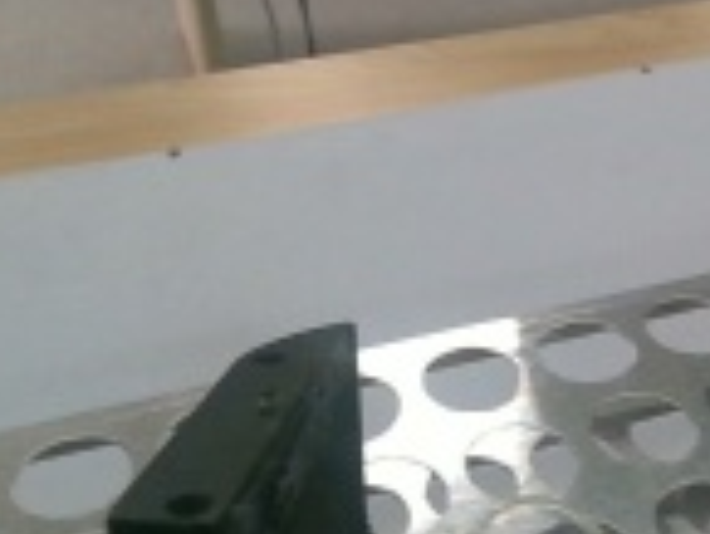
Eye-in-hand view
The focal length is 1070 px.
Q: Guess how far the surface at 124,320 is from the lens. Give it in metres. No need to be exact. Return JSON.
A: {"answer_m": 0.34}
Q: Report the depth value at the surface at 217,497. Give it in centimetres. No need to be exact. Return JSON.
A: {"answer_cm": 8}
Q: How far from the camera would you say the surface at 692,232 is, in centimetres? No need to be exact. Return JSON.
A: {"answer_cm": 36}
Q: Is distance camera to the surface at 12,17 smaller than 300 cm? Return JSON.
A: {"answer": true}
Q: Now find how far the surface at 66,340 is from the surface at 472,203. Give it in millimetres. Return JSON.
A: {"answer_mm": 142}
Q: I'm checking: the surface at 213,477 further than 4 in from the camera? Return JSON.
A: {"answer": false}
